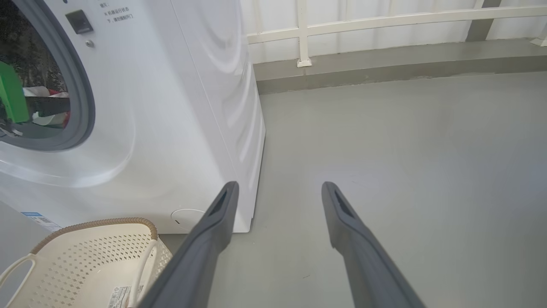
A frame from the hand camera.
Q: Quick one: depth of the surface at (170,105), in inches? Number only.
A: 9.7
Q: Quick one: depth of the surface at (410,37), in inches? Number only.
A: 36.6
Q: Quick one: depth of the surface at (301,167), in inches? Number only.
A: 23.5
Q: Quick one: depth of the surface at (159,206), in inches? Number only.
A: 15.6
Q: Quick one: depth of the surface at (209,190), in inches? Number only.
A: 13.9
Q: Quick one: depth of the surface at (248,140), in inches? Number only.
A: 19.1
